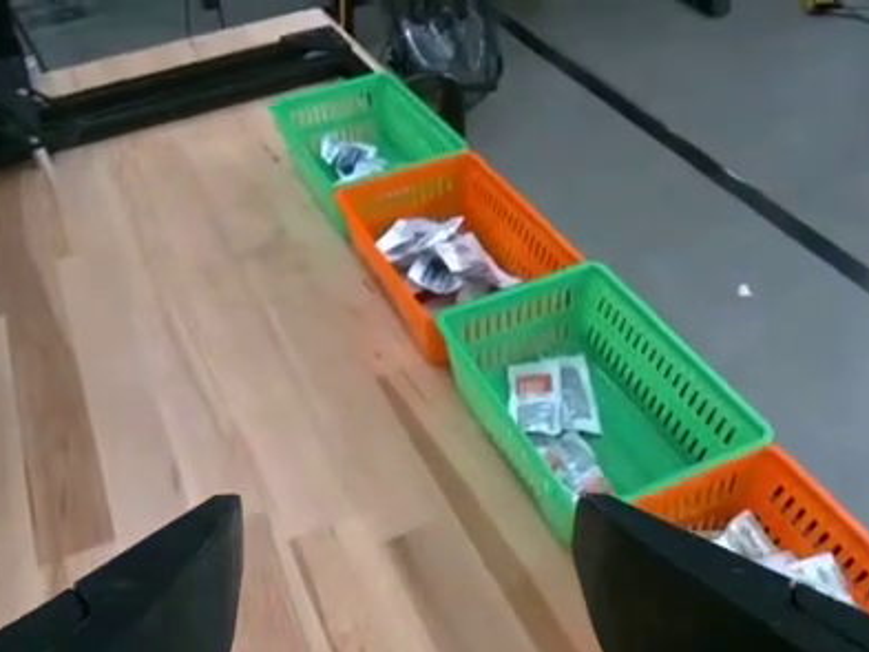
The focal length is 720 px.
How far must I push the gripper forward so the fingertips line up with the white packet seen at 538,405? 30.0 cm
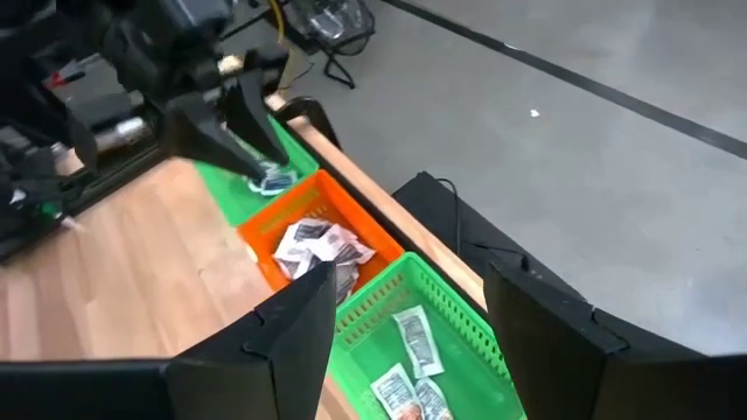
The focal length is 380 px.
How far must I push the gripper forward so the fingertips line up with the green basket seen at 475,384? 14.2 cm
